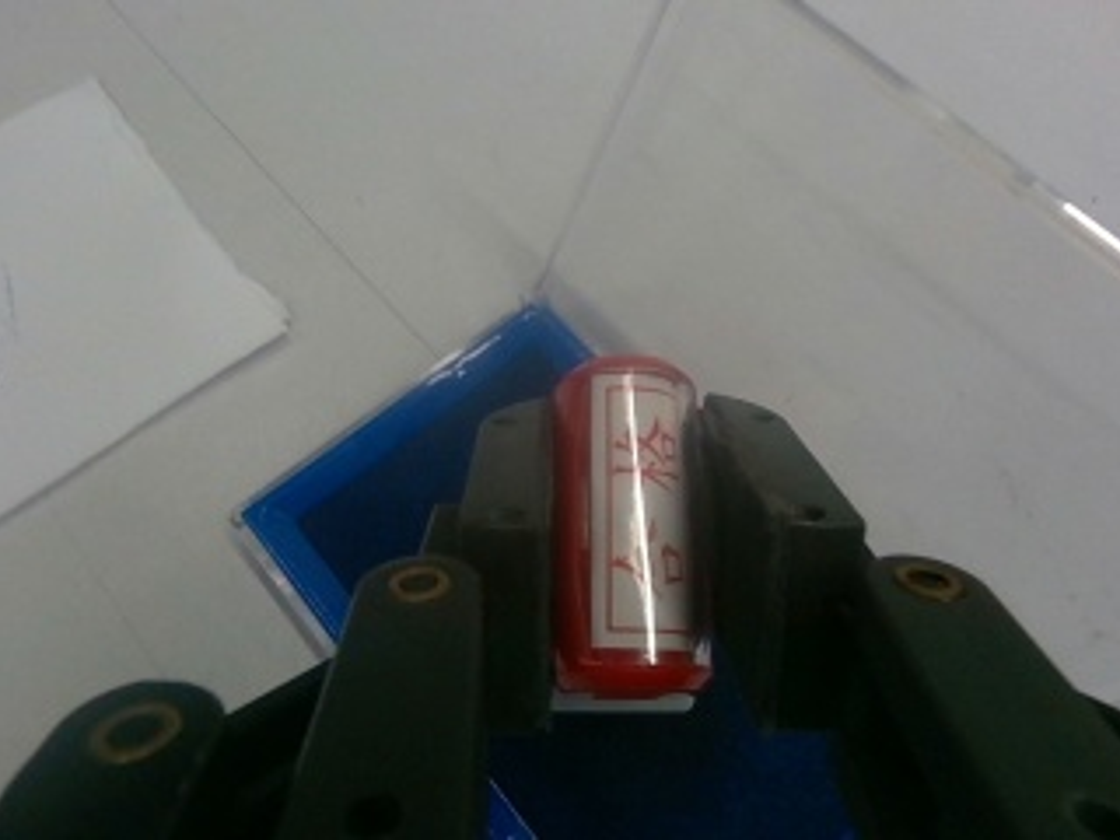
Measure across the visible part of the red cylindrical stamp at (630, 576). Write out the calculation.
True size ~ 4.1 cm
Edges: (623, 357), (634, 697)
Apparent size = sqrt((634 - 623)**2 + (697 - 357)**2) = 340 px
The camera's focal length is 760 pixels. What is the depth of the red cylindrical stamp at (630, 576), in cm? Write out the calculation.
Depth = focal length * true size / apparent size = 760 * 4.1 / 340 = 9.2 cm
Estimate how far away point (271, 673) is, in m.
0.161
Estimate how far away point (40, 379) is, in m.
0.184
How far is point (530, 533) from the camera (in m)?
0.076
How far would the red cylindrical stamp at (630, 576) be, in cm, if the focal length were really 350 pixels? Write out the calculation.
Depth = focal length * true size / apparent size = 350 * 4.1 / 340 = 4.2 cm
